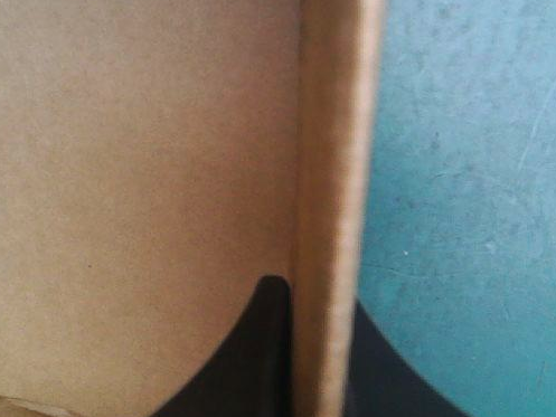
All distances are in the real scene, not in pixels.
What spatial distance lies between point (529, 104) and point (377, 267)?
0.070 m

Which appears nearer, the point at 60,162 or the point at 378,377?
the point at 378,377

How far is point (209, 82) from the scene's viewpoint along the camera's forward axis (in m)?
0.163

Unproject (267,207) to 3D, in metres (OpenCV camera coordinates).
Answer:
(-0.003, 0.000, 0.172)

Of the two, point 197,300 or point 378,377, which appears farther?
point 197,300

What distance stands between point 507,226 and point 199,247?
0.099 meters

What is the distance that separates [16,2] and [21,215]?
65 mm

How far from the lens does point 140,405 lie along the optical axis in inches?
7.63

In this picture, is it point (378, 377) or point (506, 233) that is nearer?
point (378, 377)

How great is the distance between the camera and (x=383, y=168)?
0.176m

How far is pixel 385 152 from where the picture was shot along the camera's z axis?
0.574ft

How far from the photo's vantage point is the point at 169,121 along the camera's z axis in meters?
0.167

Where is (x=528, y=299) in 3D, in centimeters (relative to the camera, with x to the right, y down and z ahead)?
(8.2, 2.9, 18.2)

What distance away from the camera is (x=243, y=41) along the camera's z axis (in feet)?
0.524

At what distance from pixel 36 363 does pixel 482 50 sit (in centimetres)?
17.6

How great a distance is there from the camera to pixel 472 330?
18.7 cm

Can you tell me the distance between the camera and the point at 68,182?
0.175 meters

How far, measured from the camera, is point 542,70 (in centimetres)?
16.4

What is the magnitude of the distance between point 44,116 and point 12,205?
0.101 ft

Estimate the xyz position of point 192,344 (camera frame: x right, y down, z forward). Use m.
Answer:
(-0.028, 0.045, 0.187)
